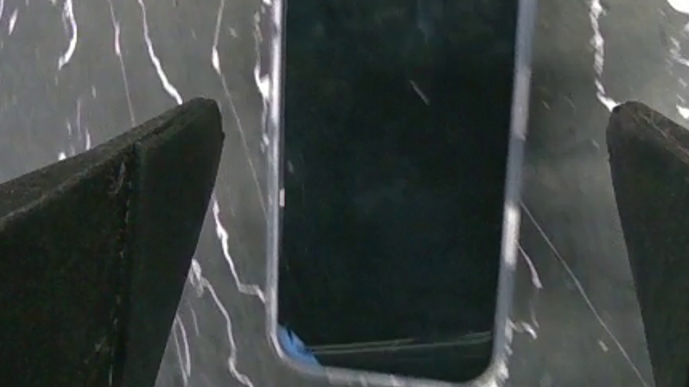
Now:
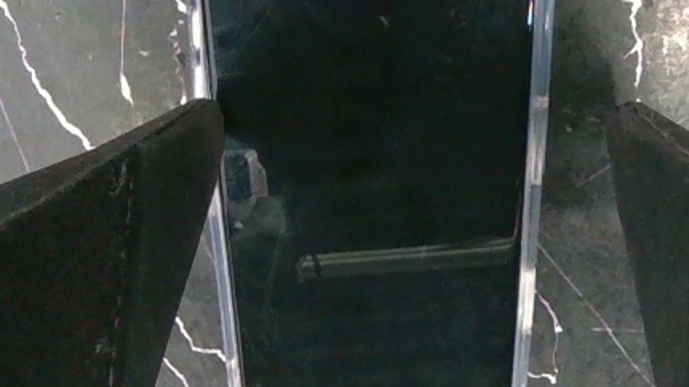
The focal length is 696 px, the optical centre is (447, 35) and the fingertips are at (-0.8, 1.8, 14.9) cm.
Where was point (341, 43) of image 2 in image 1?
[380, 24]
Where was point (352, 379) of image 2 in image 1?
[367, 312]
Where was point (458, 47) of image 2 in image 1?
[463, 31]
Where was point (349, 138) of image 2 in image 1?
[379, 100]
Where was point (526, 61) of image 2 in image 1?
[513, 42]
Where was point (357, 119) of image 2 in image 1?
[387, 84]
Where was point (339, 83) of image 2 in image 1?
[376, 56]
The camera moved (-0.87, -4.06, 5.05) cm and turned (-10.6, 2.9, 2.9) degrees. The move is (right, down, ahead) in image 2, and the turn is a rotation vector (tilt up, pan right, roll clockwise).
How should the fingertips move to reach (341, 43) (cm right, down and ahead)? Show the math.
In image 1: (380, 24)
Lens distortion: small
Without the rotation = (380, 24) rotated by (10.6, -2.9, -2.9) degrees = (339, -103)
Shift in y = -103 - 43 = -146 px
Pixels from centre = -103 - 35 = -138 px
Depth = (focal length * move down - pixels from centre * move ahead) / shift = (696 * (-4.06) - (-138) * 5.05) / (-146) = (-2825.76 - (-696.9)) / (-146) = -2128.86 / (-146) = 14.6 cm
Right of the camera = (x - centre x) * depth / focal length = (341 - 447) * 14.6 / 696 = -2.2 cm
Down from the camera = (y - centre y) * depth / focal length = (43 - 35) * 14.6 / 696 = 0.2 cm
Offset = (right, down, depth) - fingertips = (-2.2, 0.2, 14.6) - (-0.8, 1.8, 14.9) = (-1.4, -1.6, -0.3) cm
Between the fingers? maybe
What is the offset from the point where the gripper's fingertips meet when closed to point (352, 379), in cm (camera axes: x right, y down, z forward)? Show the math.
In image 1: (367, 312)
Lens distortion: small
Without the rotation = (367, 312) rotated by (10.6, -2.9, -2.9) degrees = (347, 177)
Shift in y = 177 - 379 = -202 px
Pixels from centre = 177 - 35 = 142 px
Depth = (focal length * move down - pixels from centre * move ahead) / shift = (696 * (-4.06) - 142 * 5.05) / (-202) = (-2825.76 - 717.1) / (-202) = -3542.86 / (-202) = 17.5 cm
Right of the camera = (x - centre x) * depth / focal length = (352 - 447) * 17.5 / 696 = -2.4 cm
Down from the camera = (y - centre y) * depth / focal length = (379 - 35) * 17.5 / 696 = 8.6 cm
Offset = (right, down, depth) - fingertips = (-2.4, 8.6, 17.5) - (-0.8, 1.8, 14.9) = (-1.6, 6.8, 2.6) cm
Between the fingers? no
